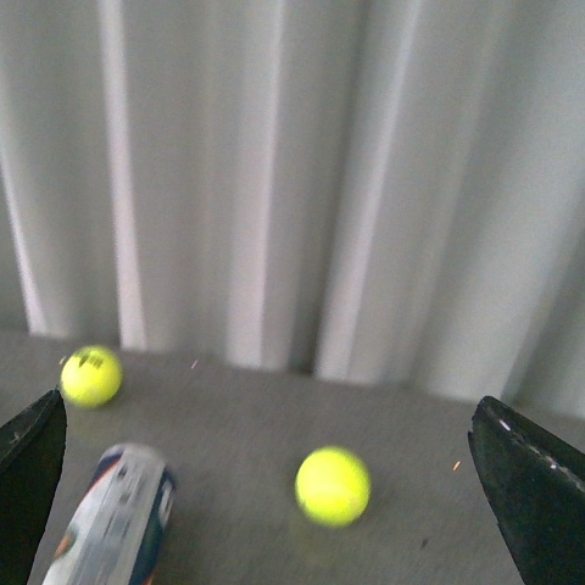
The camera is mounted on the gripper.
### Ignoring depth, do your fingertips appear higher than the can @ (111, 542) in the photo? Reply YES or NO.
YES.

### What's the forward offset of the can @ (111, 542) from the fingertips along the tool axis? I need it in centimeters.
Around 14 centimeters to go.

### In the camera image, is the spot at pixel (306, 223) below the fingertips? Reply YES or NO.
NO.

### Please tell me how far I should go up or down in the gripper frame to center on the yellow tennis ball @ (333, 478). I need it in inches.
It's 11 inches down in the gripper's frame.

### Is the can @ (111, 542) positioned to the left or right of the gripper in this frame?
Looks like left.

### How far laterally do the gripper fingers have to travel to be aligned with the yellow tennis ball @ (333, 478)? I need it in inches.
Looks like 4 inches right.

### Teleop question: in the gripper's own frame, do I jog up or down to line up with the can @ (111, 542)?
Go down.

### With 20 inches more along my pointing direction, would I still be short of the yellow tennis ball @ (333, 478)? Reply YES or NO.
NO

